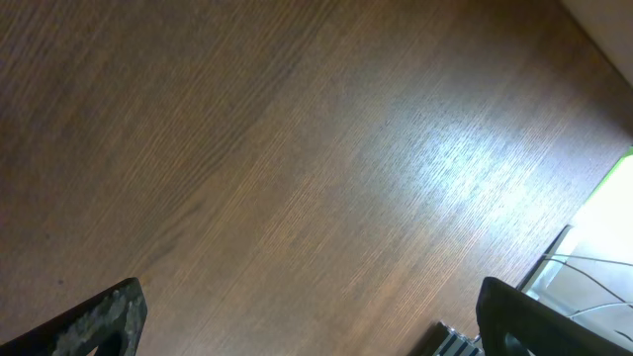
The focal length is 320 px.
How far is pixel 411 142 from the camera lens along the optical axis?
337 millimetres

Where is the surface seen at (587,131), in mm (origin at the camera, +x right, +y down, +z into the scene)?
(320, -54, 371)

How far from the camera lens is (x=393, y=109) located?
32.5 centimetres

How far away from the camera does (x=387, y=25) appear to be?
0.306 m

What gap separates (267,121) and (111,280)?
220 mm

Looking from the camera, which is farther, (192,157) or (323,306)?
(323,306)

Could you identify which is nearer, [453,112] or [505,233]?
[453,112]

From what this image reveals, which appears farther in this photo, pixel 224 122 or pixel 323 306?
pixel 323 306

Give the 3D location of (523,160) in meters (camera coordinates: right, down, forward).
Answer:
(0.241, -0.019, 0.365)

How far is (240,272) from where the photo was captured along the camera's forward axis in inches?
13.20

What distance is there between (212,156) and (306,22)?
15.2 cm

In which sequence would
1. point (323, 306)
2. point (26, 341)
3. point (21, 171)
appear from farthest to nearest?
1. point (323, 306)
2. point (21, 171)
3. point (26, 341)

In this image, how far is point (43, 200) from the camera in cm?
28.7

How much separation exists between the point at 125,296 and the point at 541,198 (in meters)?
0.438

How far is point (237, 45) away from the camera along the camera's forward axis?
28.7cm

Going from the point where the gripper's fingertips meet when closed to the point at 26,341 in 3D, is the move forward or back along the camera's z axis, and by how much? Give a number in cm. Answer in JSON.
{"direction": "back", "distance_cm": 3.4}

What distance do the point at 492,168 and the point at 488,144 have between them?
0.028m

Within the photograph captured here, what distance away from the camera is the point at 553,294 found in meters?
0.415

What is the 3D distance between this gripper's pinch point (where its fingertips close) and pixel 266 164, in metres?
0.230

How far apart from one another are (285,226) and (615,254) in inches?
17.24

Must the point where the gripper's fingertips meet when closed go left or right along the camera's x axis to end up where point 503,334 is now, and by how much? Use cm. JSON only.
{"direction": "right", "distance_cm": 4.9}

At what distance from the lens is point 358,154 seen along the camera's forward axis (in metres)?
0.329

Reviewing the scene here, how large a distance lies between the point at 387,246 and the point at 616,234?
0.314 meters

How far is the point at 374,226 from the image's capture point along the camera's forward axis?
350 mm

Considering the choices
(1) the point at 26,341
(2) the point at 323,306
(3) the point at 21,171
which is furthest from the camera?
(2) the point at 323,306

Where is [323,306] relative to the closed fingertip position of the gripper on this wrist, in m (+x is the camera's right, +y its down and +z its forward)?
(0.012, 0.111, 0.266)

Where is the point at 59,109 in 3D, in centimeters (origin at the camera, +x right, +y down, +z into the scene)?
(-21.9, -5.8, 27.4)
